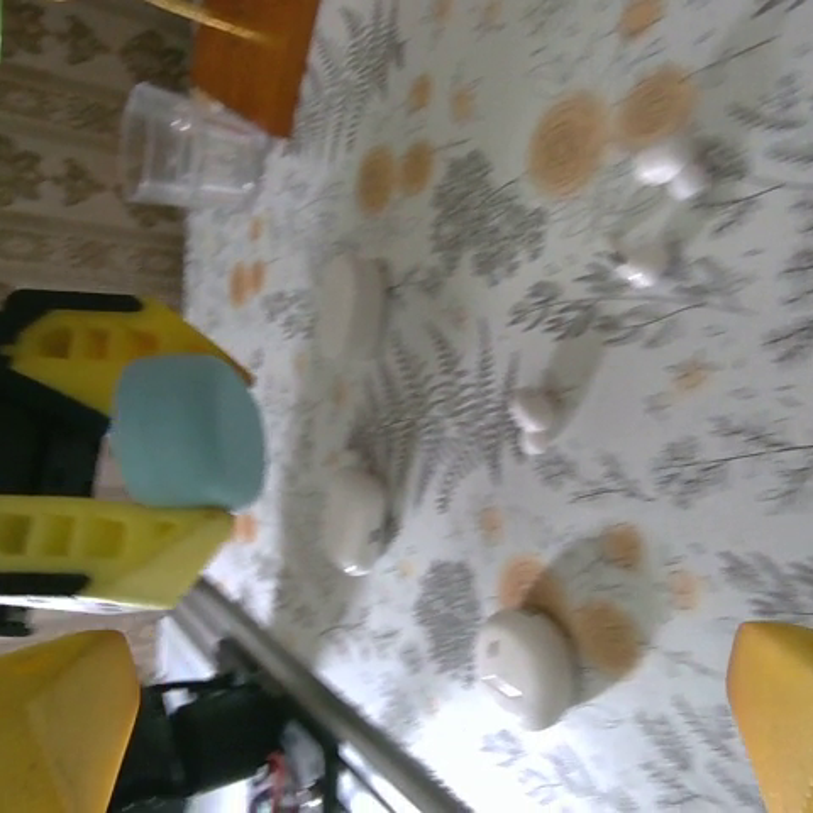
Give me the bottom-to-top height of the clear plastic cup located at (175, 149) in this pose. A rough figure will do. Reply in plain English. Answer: In this pose, the height of the clear plastic cup located at (175, 149) is 0.09 m.
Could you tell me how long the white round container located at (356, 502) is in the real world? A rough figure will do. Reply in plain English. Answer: Tip to tip, the white round container located at (356, 502) measures about 0.06 m.
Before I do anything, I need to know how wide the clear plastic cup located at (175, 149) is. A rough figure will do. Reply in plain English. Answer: The breadth of the clear plastic cup located at (175, 149) is about 0.08 m.
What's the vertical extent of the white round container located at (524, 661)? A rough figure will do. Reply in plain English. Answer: The white round container located at (524, 661) rises 0.02 m from the table.
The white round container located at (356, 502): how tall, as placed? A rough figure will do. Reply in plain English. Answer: The white round container located at (356, 502) stands 0.02 m high.
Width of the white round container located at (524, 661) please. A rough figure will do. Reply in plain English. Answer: Measured across, the white round container located at (524, 661) comes to 0.05 m.
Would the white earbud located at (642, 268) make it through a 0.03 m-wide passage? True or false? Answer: true
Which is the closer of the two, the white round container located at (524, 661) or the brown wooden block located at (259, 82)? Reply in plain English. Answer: Of the two, the white round container located at (524, 661) and the brown wooden block located at (259, 82), the one nearest the camera is the white round container.
